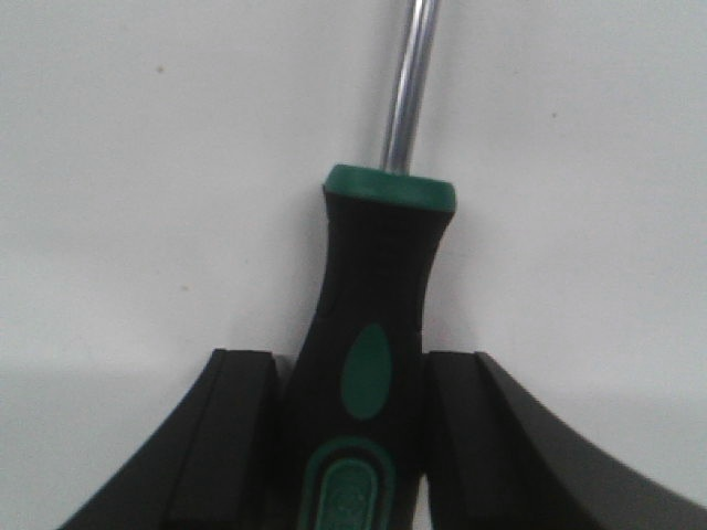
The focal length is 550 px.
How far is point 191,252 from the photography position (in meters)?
0.127

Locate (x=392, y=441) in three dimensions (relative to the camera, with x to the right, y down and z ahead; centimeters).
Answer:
(0.7, 3.5, 9.9)

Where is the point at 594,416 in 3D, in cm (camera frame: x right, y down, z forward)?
(5.6, 3.9, 12.7)

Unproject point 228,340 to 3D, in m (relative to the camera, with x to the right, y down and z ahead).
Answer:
(-0.027, 0.021, 0.119)

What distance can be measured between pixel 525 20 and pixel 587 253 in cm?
5.5

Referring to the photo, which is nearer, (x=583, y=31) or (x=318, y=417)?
(x=318, y=417)

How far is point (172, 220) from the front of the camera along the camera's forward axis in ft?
0.411

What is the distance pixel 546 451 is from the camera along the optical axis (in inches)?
2.94

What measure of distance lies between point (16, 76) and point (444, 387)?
0.341 feet

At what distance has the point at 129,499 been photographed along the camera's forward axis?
67mm

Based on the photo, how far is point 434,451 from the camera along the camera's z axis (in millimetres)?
95

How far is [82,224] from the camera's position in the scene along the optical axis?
0.134m

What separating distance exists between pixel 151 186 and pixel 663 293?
0.398 ft

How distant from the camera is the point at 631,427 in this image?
0.419ft

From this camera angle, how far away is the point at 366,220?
0.321 feet

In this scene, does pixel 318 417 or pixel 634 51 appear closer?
pixel 318 417

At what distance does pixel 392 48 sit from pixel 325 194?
35 mm

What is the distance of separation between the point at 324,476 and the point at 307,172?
60mm

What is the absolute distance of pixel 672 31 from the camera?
4.71 inches
